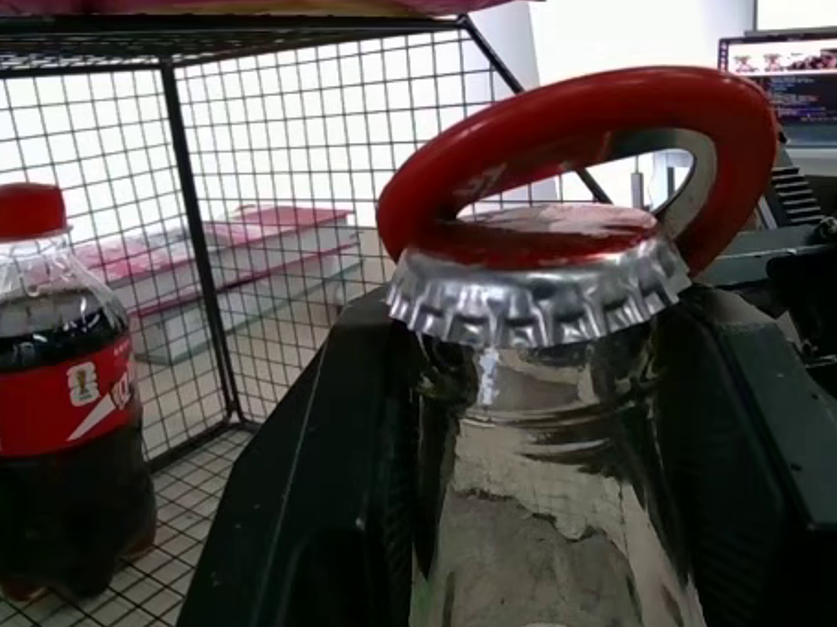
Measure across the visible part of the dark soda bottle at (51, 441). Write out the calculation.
Real size: about 16.0 cm
Opposite edges: (13, 184), (75, 597)
Apparent size = sqrt((75 - 13)^2 + (597 - 184)^2) = 418 px
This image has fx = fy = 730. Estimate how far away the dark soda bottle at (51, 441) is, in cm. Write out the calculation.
Distance from the camera = focal length * real size / apparent size = 730 * 16.0 / 418 = 27.9 cm
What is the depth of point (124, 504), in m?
0.292
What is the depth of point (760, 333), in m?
0.077
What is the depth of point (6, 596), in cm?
28.2
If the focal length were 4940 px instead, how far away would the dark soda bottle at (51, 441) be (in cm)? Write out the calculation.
Distance from the camera = focal length * real size / apparent size = 4940 * 16.0 / 418 = 189.1 cm
